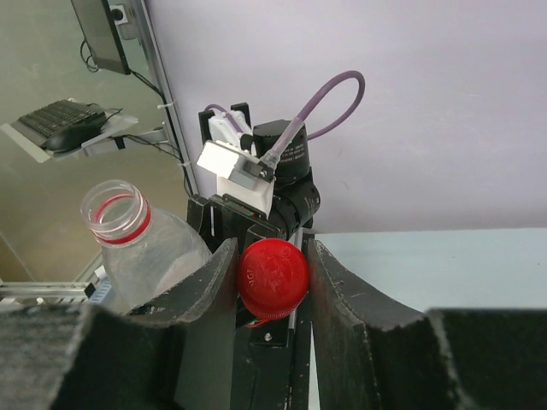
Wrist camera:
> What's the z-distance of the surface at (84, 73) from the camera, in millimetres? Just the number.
891
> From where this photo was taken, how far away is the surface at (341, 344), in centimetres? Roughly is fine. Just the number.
7
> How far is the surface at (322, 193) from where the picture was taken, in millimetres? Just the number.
910
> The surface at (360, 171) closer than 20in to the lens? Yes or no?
No.
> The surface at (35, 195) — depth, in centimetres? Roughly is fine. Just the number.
121
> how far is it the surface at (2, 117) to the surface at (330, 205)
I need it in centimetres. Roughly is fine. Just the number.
104
